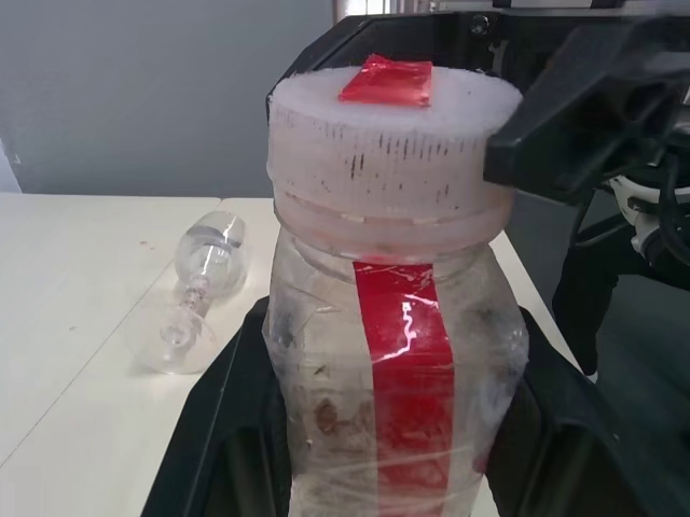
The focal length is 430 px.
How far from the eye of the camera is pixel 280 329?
66 millimetres

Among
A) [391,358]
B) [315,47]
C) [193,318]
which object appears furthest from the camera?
[193,318]

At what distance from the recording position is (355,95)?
0.062 meters

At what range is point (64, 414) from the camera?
0.291 meters

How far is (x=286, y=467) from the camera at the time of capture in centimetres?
6.8

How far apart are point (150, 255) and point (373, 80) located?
18.24 inches

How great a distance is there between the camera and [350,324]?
6.1cm

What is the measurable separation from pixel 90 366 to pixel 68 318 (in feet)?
0.261

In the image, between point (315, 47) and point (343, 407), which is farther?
point (315, 47)

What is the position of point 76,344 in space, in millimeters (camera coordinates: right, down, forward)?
(-224, 69, 351)

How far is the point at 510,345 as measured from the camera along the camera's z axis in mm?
62

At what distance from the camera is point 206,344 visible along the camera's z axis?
0.331 metres

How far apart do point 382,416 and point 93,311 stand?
0.404m

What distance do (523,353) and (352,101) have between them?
0.044 metres

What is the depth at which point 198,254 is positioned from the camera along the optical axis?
1.244ft

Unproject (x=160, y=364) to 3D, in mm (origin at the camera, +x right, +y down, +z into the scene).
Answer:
(-139, 78, 320)

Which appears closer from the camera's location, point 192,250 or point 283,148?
point 283,148

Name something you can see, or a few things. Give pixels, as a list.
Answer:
- clear stemmed wine glass (199, 291)
